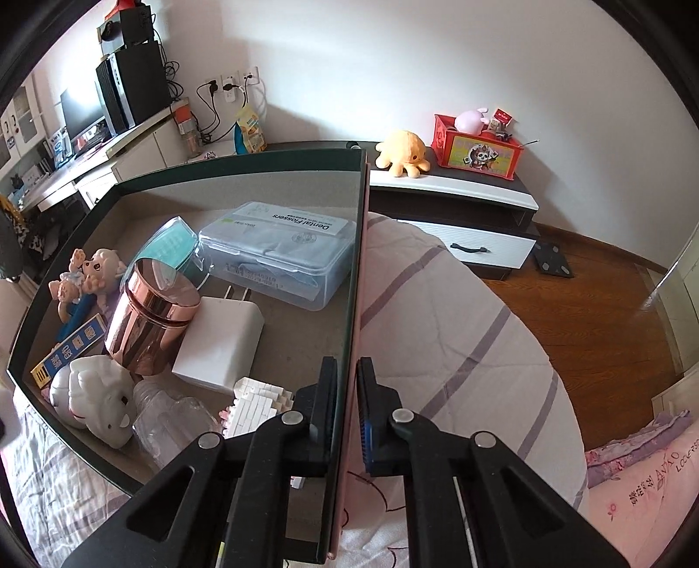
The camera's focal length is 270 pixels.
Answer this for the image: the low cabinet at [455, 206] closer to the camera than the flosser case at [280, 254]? No.
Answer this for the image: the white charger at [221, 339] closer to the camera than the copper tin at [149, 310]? No.
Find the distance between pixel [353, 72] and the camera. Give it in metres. 0.769 metres.
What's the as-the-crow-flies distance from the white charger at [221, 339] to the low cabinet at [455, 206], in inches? 38.4 inches.
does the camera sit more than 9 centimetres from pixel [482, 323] Yes.
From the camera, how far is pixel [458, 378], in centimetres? 13.6 centimetres.
